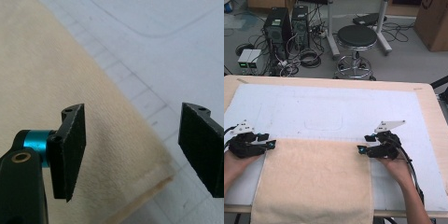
> What's the distance from my viewpoint to the spot at pixel <90, 186>? I need it in mm.
Roughly 101 mm from the viewpoint.
> Pick the nearer of the spot at pixel <194, 163> and the spot at pixel <177, 156>.
The spot at pixel <194, 163> is nearer the lens.
> what is distance of the spot at pixel <218, 31> to the camera
I need it in mm.
Roughly 177 mm.
> Which is at less depth: the spot at pixel <162, 172> or the spot at pixel <22, 109>?
The spot at pixel <162, 172>, it seems.
> Estimate the camera's range to the spot at pixel <24, 74>. I need it in mm.
173 mm.
> The spot at pixel <177, 156> and the spot at pixel <24, 74>: distance? I need it in mm.
Estimated: 138 mm.
